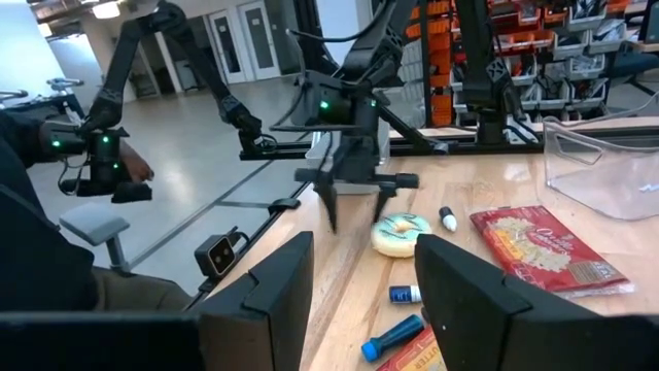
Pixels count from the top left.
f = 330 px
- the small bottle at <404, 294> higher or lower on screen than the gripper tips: lower
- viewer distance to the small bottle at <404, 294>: 37.4 cm
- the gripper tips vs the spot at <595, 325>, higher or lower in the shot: higher
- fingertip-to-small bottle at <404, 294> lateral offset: 7.2 cm right
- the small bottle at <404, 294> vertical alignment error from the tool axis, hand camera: 18.8 cm down
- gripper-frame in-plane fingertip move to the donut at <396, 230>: 8.0 cm right, then 16.1 cm down
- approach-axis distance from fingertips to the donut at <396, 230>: 31.5 cm
